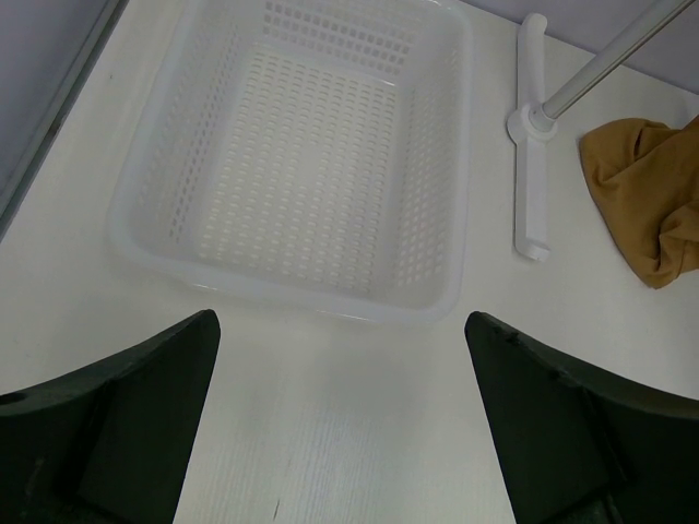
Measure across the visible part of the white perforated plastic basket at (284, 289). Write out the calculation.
Physical size ≈ 27.2 cm
Edge pixels: (131, 151), (466, 162)
Apparent size = √((466 - 131)² + (162 - 151)²) = 335 px
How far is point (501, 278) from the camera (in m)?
0.471
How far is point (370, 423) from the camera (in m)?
0.390
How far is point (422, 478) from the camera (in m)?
0.387
